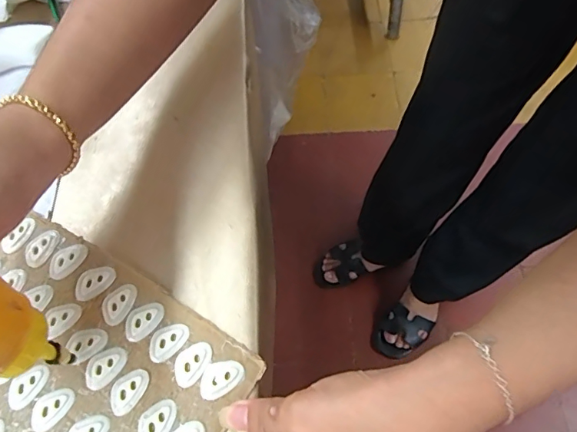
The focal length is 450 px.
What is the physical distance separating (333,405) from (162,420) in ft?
0.327

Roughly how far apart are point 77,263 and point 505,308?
23.9 cm

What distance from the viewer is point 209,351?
0.833 feet

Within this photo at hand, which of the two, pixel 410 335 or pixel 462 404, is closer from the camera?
pixel 462 404

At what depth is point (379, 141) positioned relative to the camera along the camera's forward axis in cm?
119.5

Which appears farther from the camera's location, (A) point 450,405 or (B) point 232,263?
(B) point 232,263

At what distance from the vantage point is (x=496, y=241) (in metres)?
0.759

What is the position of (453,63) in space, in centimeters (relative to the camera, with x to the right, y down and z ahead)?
(21.7, -20.1, 62.8)

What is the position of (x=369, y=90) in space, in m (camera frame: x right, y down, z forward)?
(0.222, -0.344, 1.295)

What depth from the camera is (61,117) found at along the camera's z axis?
0.717 ft

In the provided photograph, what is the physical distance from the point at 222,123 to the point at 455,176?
0.553 metres

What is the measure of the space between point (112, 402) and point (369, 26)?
4.492ft

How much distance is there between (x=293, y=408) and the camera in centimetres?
20.3

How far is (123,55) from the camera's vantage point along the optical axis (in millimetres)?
251

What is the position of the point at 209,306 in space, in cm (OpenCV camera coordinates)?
(-4.9, 5.6, 27.0)

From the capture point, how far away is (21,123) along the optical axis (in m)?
0.206

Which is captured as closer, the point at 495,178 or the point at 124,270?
the point at 124,270

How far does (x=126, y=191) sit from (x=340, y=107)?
3.407 ft

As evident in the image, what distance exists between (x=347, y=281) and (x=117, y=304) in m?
0.798

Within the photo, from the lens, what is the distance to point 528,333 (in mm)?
186

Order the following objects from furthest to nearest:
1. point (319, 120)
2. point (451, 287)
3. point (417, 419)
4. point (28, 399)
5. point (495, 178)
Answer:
point (319, 120) > point (451, 287) > point (495, 178) > point (28, 399) > point (417, 419)

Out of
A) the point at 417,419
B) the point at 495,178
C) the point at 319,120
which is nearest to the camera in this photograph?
the point at 417,419

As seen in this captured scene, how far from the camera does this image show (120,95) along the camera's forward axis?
264 mm
